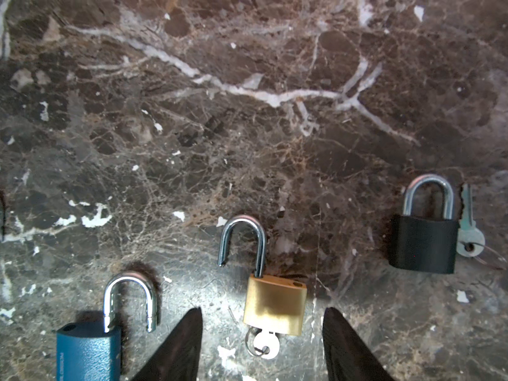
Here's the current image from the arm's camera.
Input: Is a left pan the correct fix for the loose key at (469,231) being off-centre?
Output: No
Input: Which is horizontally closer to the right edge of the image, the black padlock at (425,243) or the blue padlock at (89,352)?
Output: The black padlock
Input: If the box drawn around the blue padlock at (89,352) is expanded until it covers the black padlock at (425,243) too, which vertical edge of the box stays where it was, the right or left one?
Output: Left
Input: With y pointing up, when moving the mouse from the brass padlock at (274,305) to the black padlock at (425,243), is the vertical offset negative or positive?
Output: Positive
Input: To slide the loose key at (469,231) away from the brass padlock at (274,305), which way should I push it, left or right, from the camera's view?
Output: Right
